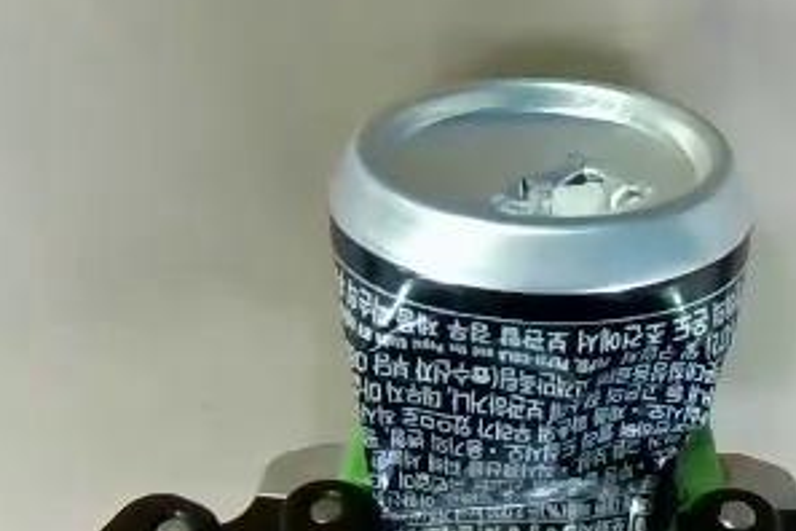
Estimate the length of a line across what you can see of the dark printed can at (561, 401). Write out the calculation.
Physical size: about 4.1 cm
Edges: (364, 421), (711, 387)
Size in pixels = sqrt((711 - 364)^2 + (421 - 387)^2) = 349 px
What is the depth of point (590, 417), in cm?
10.6
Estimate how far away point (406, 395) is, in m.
0.11
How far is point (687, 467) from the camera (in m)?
0.11
